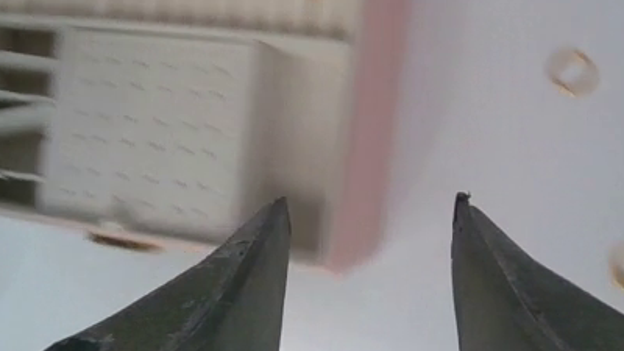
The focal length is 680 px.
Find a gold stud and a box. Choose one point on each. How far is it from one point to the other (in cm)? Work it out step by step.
Gold stud: pixel (571, 69), depth ≈ 35.5 cm
Box: pixel (175, 50), depth ≈ 33.0 cm
Difference across the image ≈ 20.2 cm
Depth difference = 35.5 − 33.0 = 2.5 cm
Straight-line distance = √(difference across the image² + depth difference²) = √(20.2² + 2.5²) = 20.4 cm
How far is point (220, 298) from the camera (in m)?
0.09
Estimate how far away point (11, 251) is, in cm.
43.4
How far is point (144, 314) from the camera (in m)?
0.09
